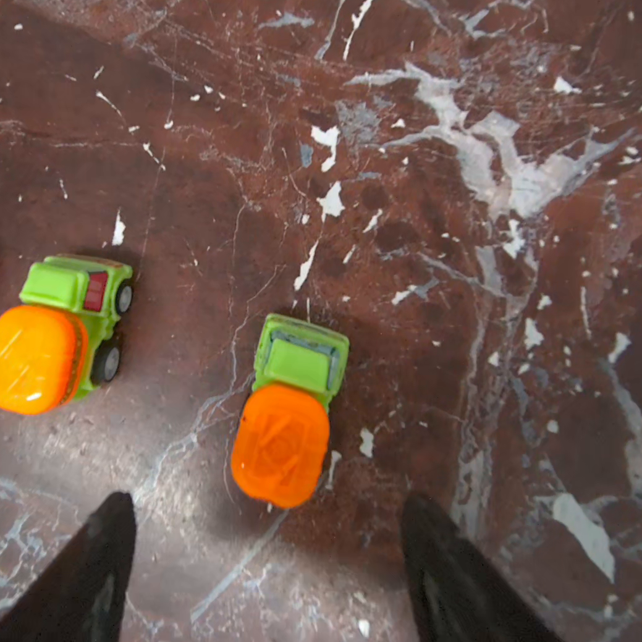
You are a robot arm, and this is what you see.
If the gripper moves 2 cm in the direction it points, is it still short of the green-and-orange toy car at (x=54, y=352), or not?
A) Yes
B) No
A)
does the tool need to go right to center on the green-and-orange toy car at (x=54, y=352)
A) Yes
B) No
B)
